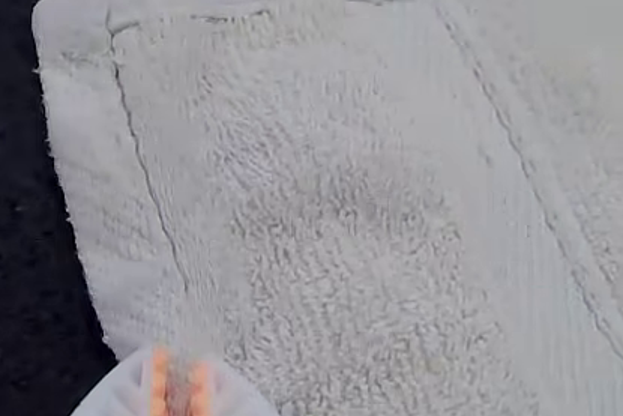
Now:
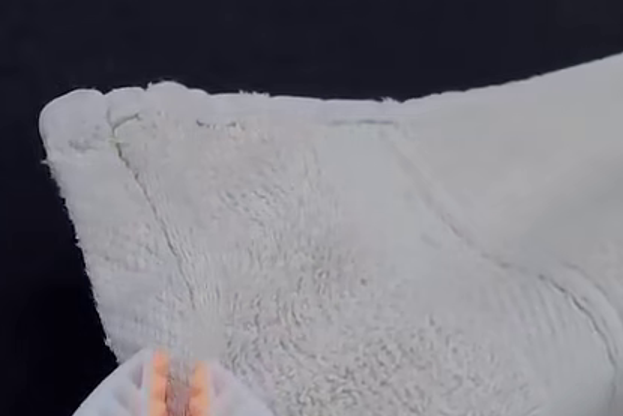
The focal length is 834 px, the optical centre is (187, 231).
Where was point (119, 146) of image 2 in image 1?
moved
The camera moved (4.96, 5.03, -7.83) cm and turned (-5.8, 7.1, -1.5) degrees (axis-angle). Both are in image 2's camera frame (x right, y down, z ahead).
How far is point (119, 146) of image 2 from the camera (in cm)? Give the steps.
Same point in image 1: it moved, so can't triangulate
Depth by eye ≈ 15.1 cm
